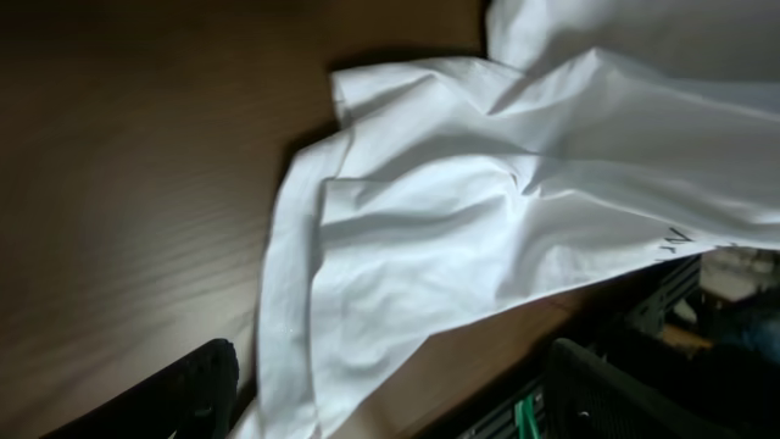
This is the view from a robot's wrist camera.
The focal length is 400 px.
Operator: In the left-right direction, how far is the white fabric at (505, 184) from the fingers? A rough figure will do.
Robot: From here, 9 cm to the right.
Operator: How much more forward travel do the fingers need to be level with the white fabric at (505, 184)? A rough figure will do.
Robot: Roughly 21 cm ahead of the tips.
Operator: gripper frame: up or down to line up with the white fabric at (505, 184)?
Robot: The gripper should go down.
